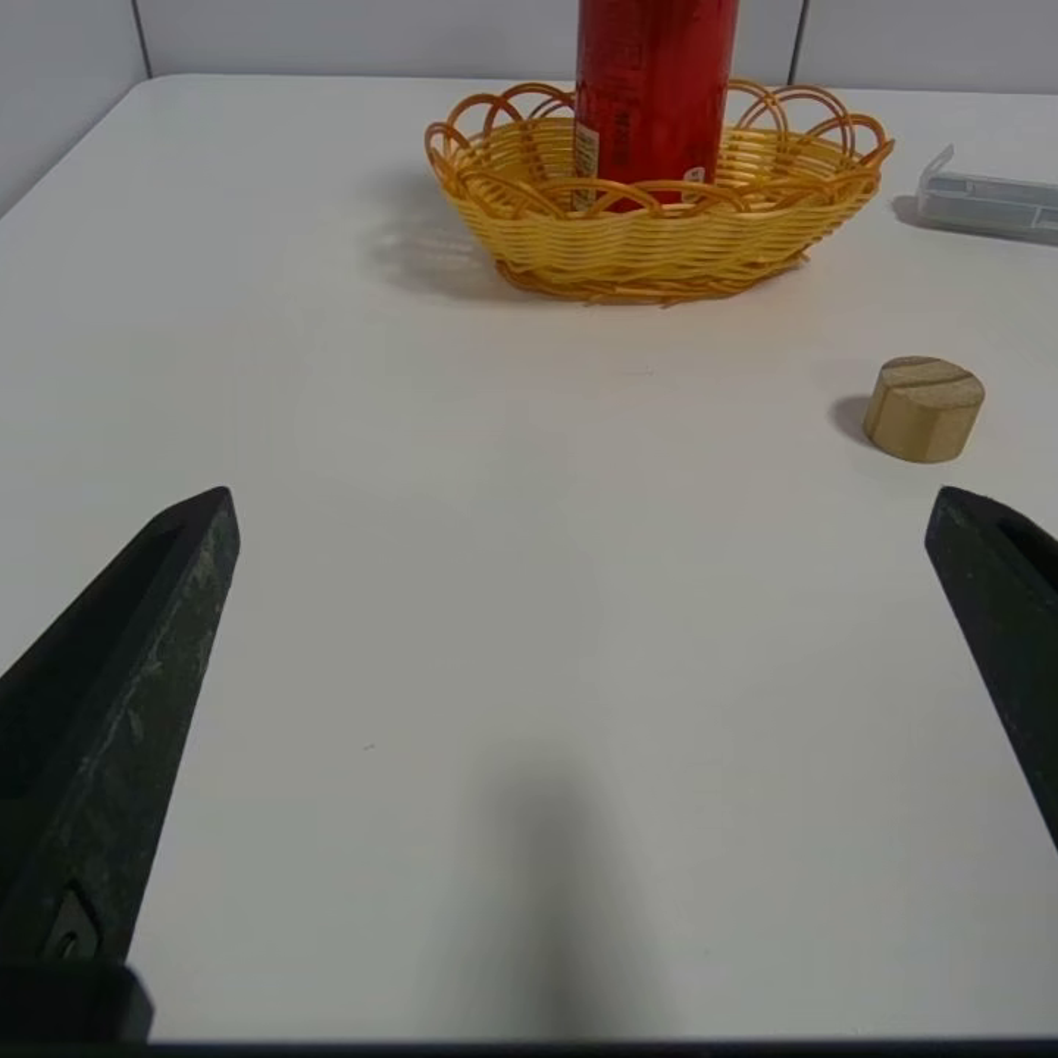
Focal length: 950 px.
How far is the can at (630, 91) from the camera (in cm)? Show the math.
True span ≈ 5.8 cm
Endpoints: (575, 91), (726, 91)
Span in pixels = 726 - 575 = 151 px
Depth = focal length · true span / span in pixels = 950 · 5.8 / 151 = 36.5 cm
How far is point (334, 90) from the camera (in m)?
0.57
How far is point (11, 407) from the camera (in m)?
0.32
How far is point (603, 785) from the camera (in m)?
0.21
